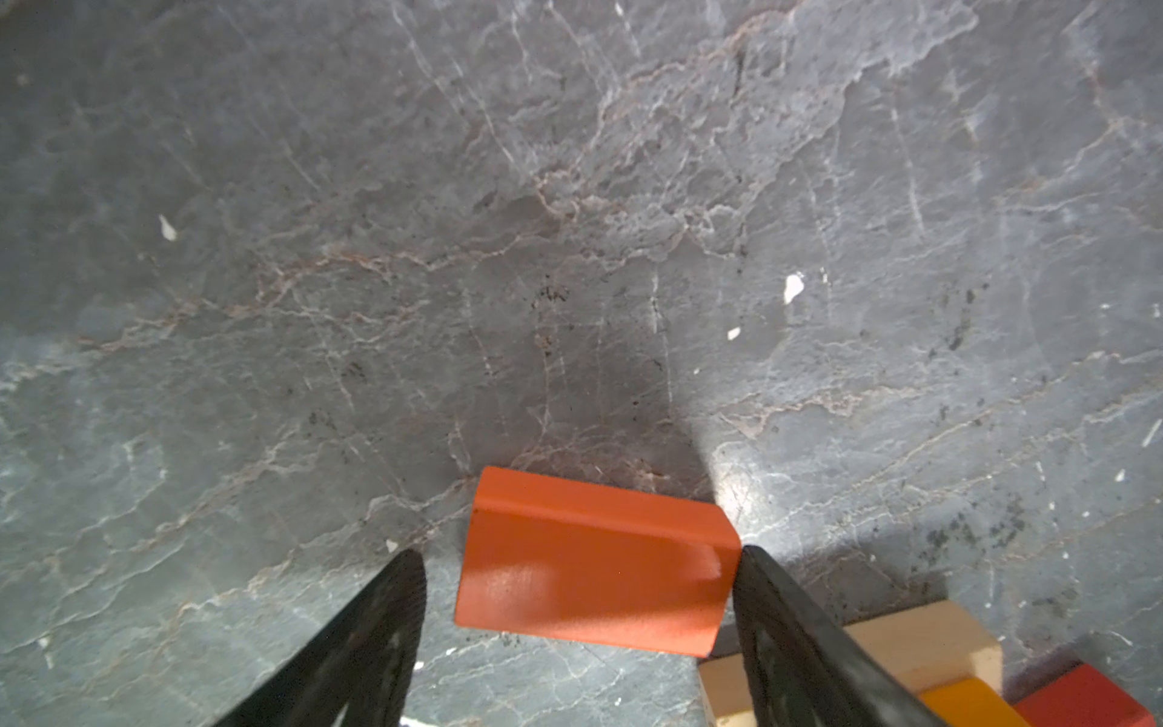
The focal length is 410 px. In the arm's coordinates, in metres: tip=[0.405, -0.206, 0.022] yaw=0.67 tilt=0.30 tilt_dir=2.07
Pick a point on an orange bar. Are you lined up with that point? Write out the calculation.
Orange bar: at (595, 564)
Spot straight below the gripper: (578, 578)
Error right in the picture ≈ 0.003 m
Error up in the picture ≈ 0.008 m
Picture right, in the arm's axes = (cos(yaw), sin(yaw)) = (cos(0.67), sin(0.67)) = (0.784, 0.621)
Picture up, in the arm's axes = (-sin(yaw), cos(yaw)) = (-0.621, 0.784)
Move = error right × picture right + error up × picture up = 0.003 × (0.784, 0.621) + 0.008 × (-0.621, 0.784) = (-0.003, 0.008) m
Target = tip + move = (0.405, -0.206) + (-0.003, 0.008) = (0.402, -0.198) m
Distance to move = √((-0.003)² + 0.008²) = 0.009 m
Lined up (within 0.02 m)? 0.009 < 0.02, so yes
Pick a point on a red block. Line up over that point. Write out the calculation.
Red block: at (1060, 707)
Spot straight below the gripper: (578, 578)
Error right in the picture ≈ 0.142 m
Error up in the picture ≈ -0.054 m
Picture right, in the arm's axes = (cos(yaw), sin(yaw)) = (cos(0.67), sin(0.67)) = (0.784, 0.621)
Picture up, in the arm's axes = (-sin(yaw), cos(yaw)) = (-0.621, 0.784)
Move = error right × picture right + error up × picture up = 0.142 × (0.784, 0.621) + (-0.054) × (-0.621, 0.784) = (0.145, 0.046) m
Target = tip + move = (0.405, -0.206) + (0.145, 0.046) = (0.550, -0.160) m
Distance to move = √(0.145² + 0.046²) = 0.152 m
Lined up to begin with (within 0.02 m)? 0.152 ≥ 0.02, so no
